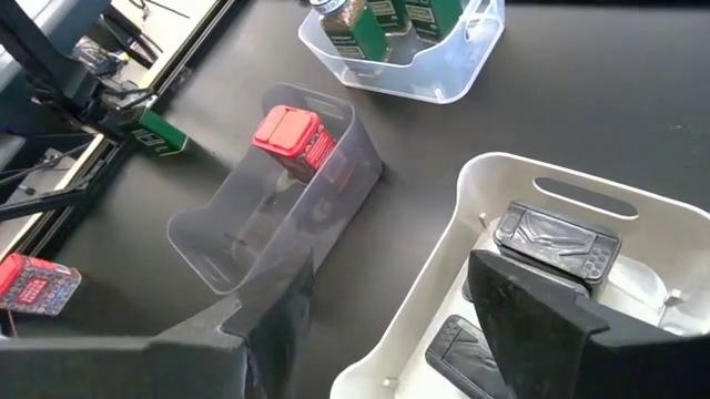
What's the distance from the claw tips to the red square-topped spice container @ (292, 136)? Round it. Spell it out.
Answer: twenty-five centimetres
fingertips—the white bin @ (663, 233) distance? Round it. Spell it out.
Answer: nineteen centimetres
